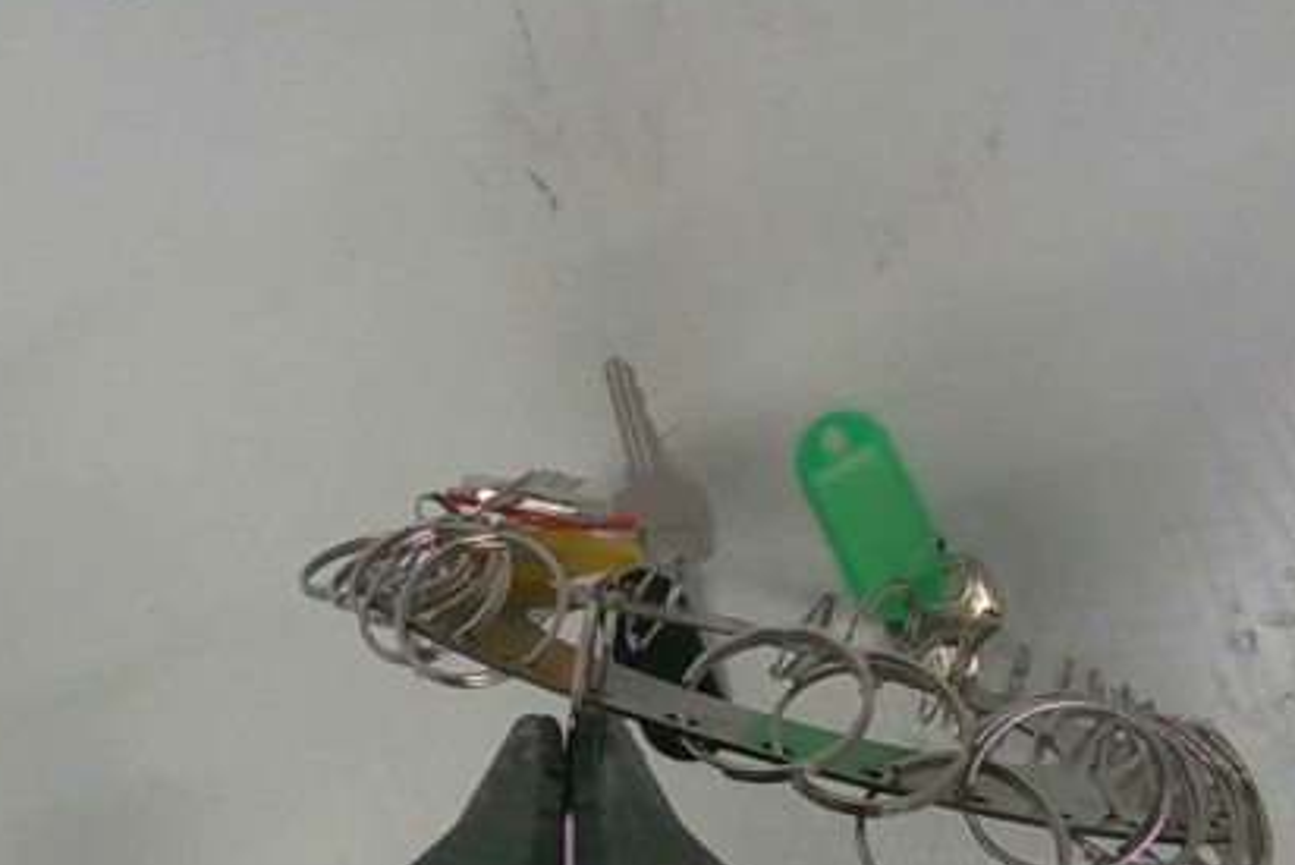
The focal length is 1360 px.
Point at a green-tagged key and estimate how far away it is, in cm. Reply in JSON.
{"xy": [853, 476], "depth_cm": 29.4}
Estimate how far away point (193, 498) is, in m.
0.373
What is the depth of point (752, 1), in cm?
30.3
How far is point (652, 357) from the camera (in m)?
0.317
